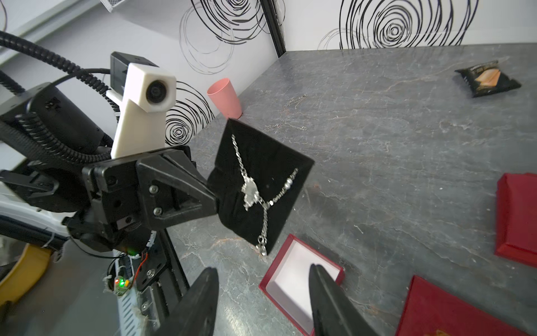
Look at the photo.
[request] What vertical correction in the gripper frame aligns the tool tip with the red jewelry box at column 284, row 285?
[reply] down by 174 mm
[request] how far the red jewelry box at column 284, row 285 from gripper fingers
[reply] approx 207 mm
